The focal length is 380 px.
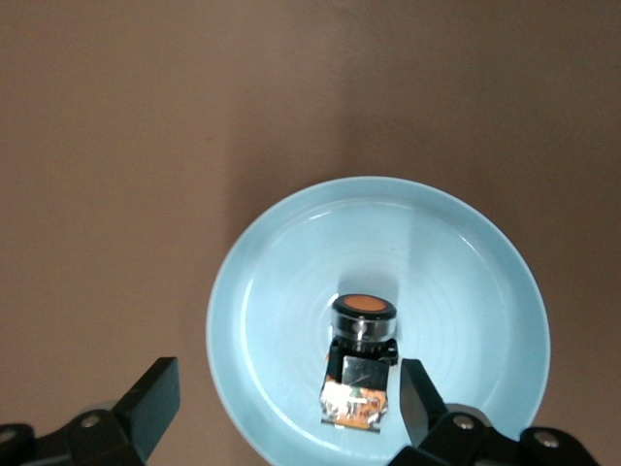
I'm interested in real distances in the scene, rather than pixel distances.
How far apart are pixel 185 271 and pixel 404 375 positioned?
155mm

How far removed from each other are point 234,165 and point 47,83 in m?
0.14

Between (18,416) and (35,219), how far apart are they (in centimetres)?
14.5

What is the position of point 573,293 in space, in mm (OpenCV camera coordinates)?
(143, 31, 205)

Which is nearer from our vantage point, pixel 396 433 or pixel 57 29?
pixel 396 433

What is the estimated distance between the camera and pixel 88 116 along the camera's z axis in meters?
0.24

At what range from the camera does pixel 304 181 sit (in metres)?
0.22

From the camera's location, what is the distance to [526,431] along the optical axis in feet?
0.33

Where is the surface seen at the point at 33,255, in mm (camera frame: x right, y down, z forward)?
(-194, 13, 258)

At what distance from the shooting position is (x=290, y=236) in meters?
0.22

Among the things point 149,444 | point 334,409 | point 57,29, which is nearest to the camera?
point 149,444

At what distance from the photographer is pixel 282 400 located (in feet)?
0.75

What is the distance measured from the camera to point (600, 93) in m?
0.19

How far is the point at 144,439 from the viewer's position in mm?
119

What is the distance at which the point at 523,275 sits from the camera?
19.4 centimetres

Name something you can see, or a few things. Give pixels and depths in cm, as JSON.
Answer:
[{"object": "light blue plate", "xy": [466, 282], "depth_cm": 20.6}, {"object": "orange switch", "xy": [361, 360], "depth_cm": 19.2}]

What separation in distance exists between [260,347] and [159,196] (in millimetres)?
114

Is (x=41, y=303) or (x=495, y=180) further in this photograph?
(x=41, y=303)
